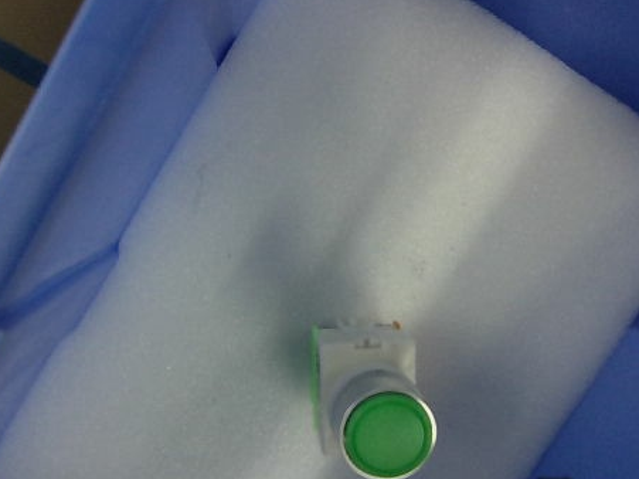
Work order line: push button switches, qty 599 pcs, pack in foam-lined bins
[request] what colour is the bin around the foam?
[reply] Blue
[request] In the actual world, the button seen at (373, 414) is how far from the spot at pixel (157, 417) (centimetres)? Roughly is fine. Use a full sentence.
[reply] The estimated distance from the spot at pixel (157, 417) to the button seen at (373, 414) is 10 cm.
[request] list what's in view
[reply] Green push button, white foam sheet, blue bin
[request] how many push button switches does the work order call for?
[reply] 599 pcs
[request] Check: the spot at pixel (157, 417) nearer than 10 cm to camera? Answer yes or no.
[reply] no
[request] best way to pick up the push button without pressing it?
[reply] Grip the body by its sides
